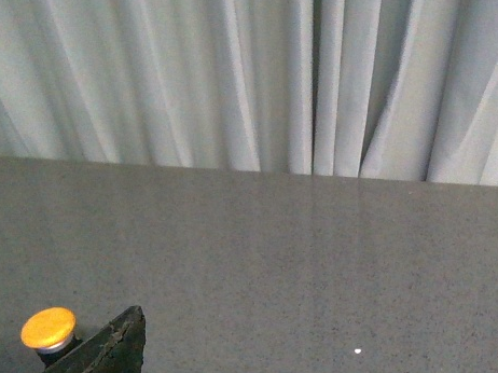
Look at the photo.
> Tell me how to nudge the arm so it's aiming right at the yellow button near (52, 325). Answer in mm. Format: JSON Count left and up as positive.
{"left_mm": 183, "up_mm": -153}
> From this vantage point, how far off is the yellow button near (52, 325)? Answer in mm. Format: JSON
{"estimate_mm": 316}
